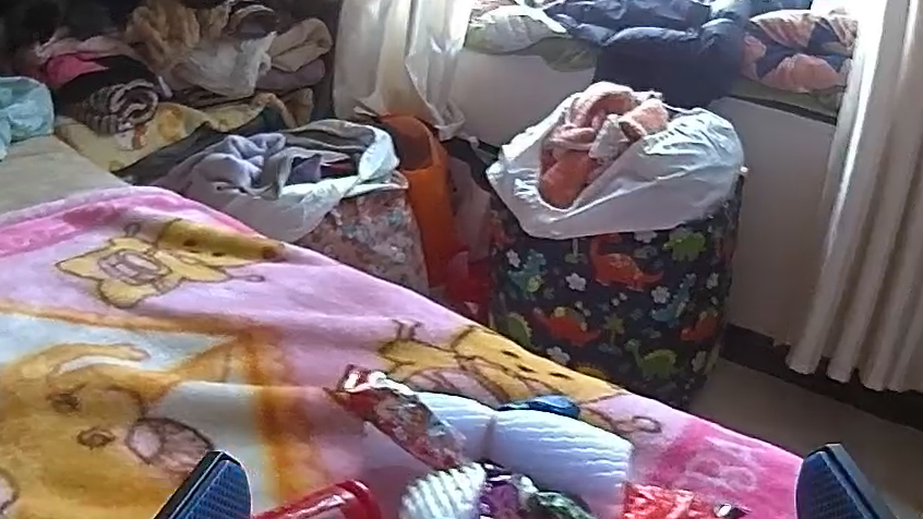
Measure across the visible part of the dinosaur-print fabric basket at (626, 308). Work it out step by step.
Actual size ≈ 50.4 cm
Edges: (490, 298), (727, 295)
Size in the image = sqrt((727 - 490)^2 + (298 - 295)^2) = 237 px
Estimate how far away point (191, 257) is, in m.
0.627
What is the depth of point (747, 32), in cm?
144.7
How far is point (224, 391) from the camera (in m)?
0.404
